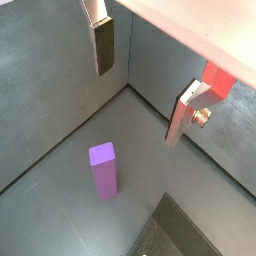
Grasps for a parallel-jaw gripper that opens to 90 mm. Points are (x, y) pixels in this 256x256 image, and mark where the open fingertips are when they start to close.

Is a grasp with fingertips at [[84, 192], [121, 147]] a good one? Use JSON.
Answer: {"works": true}

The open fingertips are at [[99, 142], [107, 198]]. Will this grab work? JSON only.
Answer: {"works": true}

